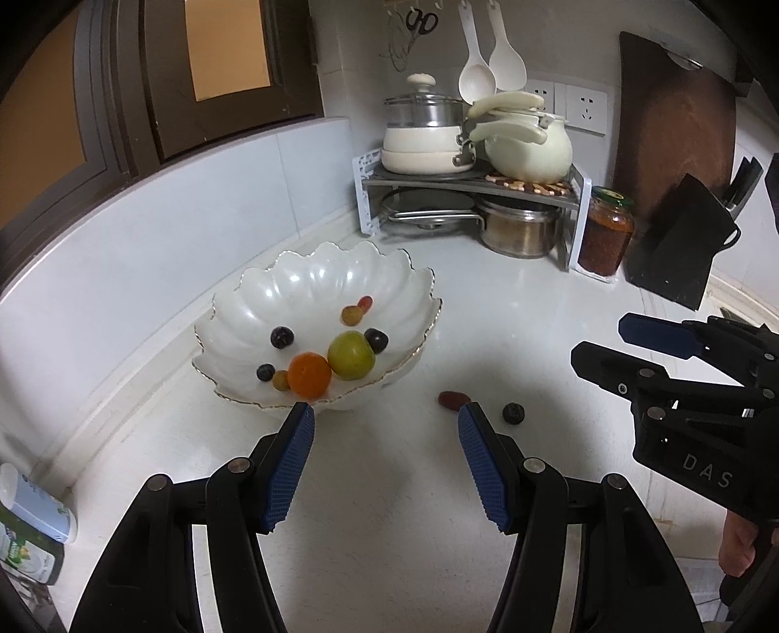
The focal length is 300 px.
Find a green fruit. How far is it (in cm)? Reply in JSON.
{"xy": [350, 354], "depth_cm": 28.7}
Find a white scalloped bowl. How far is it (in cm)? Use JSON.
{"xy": [301, 293], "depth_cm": 41.6}
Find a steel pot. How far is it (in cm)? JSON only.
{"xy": [523, 229], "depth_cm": 44.1}
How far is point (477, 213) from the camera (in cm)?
49.3
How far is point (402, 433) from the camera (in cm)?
26.8
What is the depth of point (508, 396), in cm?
28.5
